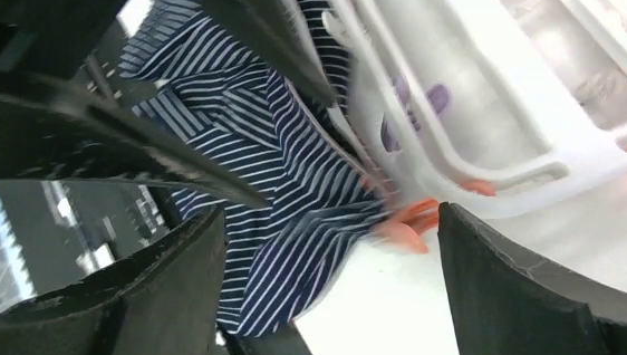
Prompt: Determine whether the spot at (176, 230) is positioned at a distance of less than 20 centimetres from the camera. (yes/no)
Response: Yes.

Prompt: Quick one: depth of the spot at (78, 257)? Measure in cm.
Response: Looks like 36.4 centimetres.

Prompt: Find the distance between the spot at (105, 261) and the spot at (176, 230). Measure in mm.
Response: I'd say 269 millimetres.

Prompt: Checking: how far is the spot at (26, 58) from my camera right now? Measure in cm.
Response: Depth: 12.7 centimetres.

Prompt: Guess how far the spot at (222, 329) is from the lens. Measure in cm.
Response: 32.5 centimetres, roughly.

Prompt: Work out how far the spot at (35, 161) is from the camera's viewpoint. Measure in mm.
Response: It's roughly 111 millimetres from the lens.

